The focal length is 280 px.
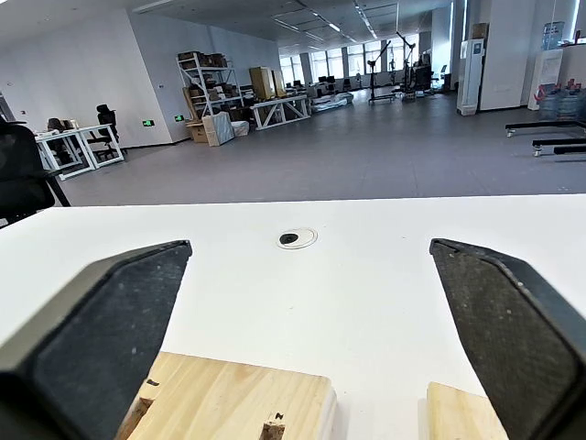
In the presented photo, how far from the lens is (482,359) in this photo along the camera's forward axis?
7.0cm

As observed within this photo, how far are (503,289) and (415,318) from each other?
191 mm

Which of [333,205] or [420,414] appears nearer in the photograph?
[420,414]

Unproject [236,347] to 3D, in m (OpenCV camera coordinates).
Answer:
(-0.058, 0.098, 0.237)

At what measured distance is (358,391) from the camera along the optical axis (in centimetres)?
19.0

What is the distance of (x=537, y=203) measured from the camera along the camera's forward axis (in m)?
0.370

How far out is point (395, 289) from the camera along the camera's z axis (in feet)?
0.890

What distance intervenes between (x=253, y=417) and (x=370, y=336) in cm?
11.3

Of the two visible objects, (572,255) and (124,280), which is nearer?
(124,280)

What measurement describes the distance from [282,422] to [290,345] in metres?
0.086

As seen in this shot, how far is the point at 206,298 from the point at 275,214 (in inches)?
7.83

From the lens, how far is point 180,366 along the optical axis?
0.194 meters

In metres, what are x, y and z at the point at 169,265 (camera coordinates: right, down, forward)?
(-0.041, 0.010, 0.084)

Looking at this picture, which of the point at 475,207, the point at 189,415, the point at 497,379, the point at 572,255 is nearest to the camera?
the point at 497,379

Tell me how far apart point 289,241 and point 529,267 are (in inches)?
12.77

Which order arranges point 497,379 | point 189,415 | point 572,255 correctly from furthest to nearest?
point 572,255 → point 189,415 → point 497,379

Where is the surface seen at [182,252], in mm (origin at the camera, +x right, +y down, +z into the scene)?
(-40, 7, 92)

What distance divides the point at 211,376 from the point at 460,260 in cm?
16.9

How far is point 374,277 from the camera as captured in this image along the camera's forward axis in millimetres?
291

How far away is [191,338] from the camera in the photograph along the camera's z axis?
0.832ft

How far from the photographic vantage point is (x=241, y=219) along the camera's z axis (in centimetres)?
46.8

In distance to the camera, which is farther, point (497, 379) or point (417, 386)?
point (417, 386)

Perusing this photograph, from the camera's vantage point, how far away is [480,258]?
0.071 metres
